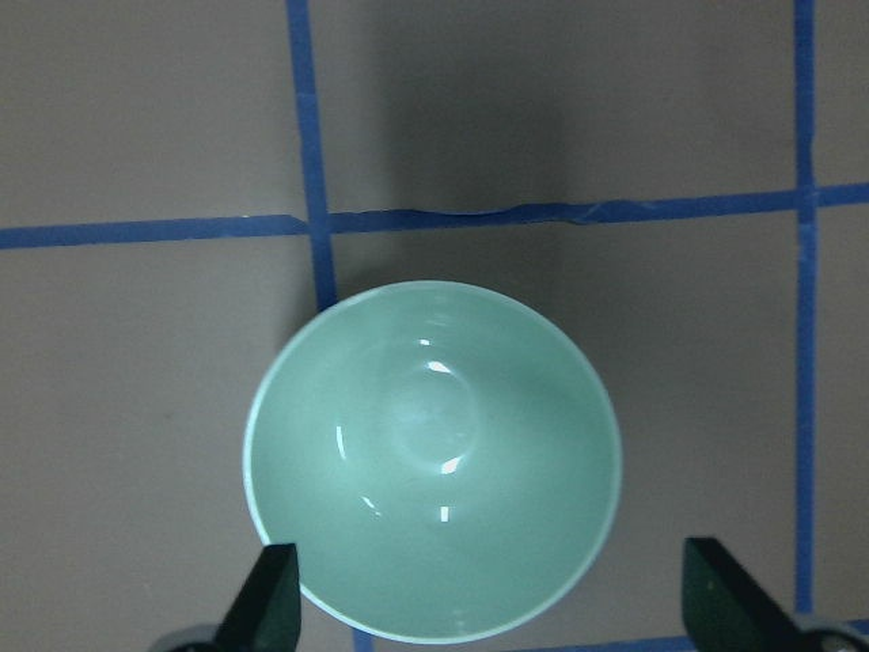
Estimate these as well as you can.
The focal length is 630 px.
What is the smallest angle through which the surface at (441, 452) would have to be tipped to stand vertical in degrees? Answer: Approx. 85 deg
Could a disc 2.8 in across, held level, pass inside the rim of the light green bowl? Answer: Yes
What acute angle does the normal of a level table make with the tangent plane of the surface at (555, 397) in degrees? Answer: Approx. 27 deg
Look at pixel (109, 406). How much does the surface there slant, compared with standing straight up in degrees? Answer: Approx. 90 deg
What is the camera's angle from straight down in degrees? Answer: Approx. 9 deg
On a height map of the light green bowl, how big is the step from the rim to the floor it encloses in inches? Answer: Approx. 2.4 in
